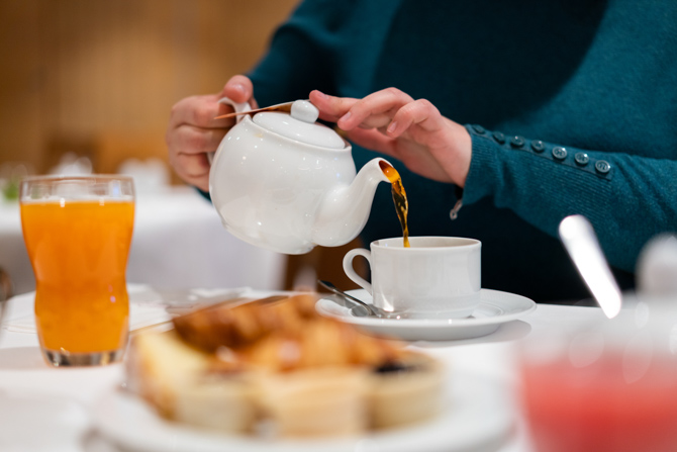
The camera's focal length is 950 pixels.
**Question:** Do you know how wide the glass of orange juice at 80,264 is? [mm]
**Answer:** 62

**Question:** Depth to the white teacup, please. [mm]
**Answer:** 682

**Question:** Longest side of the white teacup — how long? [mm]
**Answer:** 99

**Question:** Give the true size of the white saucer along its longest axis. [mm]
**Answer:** 150

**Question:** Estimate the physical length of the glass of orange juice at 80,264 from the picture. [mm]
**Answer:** 126

